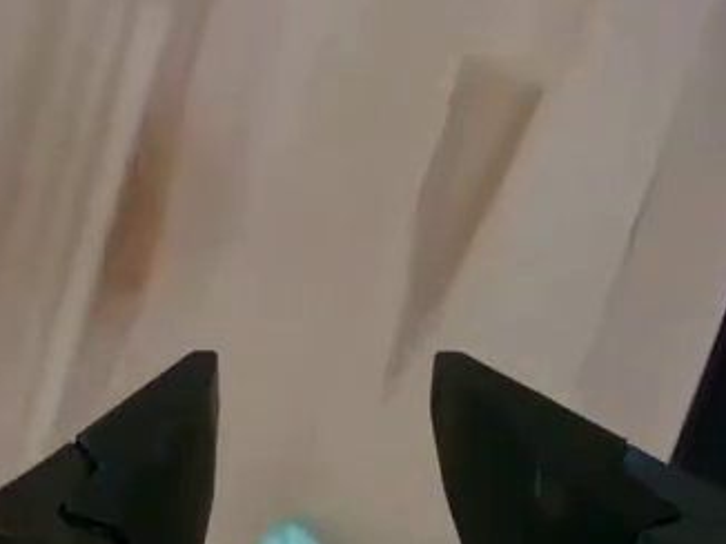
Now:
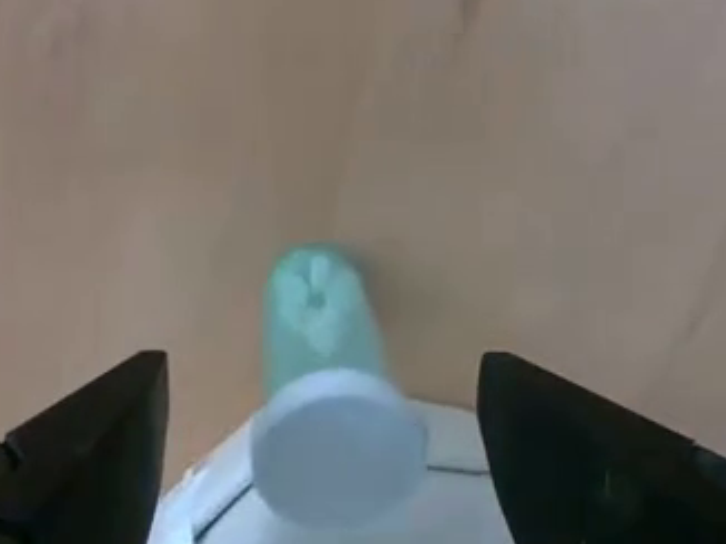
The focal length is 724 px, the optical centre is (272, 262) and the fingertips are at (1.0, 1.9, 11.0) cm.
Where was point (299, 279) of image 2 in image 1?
[279, 541]
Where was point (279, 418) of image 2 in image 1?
out of view
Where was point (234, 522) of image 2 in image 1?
out of view
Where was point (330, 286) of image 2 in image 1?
out of view
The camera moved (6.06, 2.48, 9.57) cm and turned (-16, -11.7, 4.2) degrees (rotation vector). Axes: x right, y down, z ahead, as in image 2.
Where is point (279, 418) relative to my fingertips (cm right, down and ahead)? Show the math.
In image 1: out of view, so can't triangulate
Depth by eye ~ 12.3 cm
Right of the camera = (x - centre x) * depth / focal length = (279 - 272) * 12.3 / 724 = 0.1 cm
Down from the camera = (y - centre y) * depth / focal length = (418 - 262) * 12.3 / 724 = 2.7 cm
Offset = (right, down, depth) - fingertips = (0.1, 2.7, 12.3) - (1.0, 1.9, 11.0) = (-0.9, 0.8, 1.3) cm
If I closed now, would that point be between the fingertips? maybe
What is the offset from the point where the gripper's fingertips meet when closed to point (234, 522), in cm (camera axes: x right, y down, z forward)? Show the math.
In image 1: out of view, so can't triangulate
Depth by eye ~ 16.3 cm
Right of the camera = (x - centre x) * depth / focal length = (234 - 272) * 16.3 / 724 = -0.9 cm
Down from the camera = (y - centre y) * depth / focal length = (522 - 262) * 16.3 / 724 = 5.9 cm
Offset = (right, down, depth) - fingertips = (-0.9, 5.9, 16.3) - (1.0, 1.9, 11.0) = (-1.9, 4.0, 5.3) cm
If I closed now, would that point be between the fingertips? no
